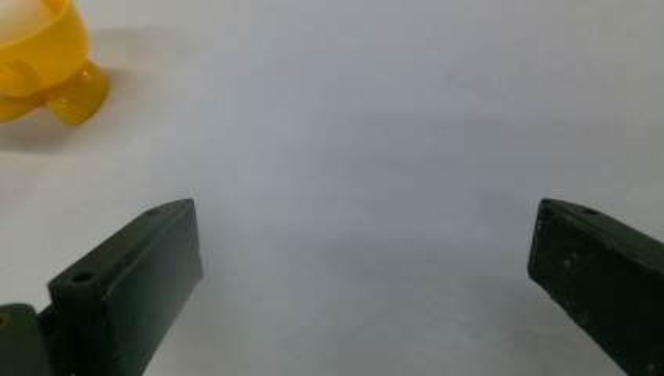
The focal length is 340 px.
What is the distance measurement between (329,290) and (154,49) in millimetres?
219

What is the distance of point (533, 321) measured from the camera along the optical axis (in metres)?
0.11

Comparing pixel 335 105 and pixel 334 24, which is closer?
pixel 335 105

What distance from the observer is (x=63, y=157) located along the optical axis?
19.8 centimetres

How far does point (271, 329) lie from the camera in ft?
0.40

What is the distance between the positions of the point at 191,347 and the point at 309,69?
15.2cm

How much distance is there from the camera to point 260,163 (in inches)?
6.55

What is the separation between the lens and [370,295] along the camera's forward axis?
123 mm

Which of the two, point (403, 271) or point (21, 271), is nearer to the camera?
point (403, 271)

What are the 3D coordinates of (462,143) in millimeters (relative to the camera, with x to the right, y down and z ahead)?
(59, -20, 151)

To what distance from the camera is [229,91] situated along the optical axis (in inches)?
7.89

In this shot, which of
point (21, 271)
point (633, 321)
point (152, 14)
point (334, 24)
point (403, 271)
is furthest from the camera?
point (152, 14)

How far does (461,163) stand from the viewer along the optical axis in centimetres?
14.5

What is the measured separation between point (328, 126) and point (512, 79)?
0.306ft

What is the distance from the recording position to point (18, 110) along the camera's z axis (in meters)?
0.23

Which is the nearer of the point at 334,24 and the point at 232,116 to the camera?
the point at 232,116

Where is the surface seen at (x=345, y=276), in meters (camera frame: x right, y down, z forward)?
(0.006, 0.033, 0.129)

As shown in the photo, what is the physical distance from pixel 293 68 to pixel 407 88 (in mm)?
70

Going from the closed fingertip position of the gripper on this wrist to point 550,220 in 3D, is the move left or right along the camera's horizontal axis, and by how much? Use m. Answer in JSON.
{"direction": "right", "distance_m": 0.045}

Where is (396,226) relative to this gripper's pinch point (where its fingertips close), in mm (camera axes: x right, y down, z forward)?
(17, 7, 23)

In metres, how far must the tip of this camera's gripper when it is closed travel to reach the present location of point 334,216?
0.03

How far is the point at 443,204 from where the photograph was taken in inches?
5.39

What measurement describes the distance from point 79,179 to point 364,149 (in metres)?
0.16

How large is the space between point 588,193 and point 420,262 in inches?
2.73

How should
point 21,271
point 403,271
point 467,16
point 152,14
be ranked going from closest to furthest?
point 403,271
point 21,271
point 467,16
point 152,14

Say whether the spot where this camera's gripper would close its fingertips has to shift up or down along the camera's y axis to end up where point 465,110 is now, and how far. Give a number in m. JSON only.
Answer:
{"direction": "up", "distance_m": 0.045}

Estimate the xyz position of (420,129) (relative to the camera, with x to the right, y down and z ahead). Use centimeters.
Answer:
(4.2, -2.8, 15.9)
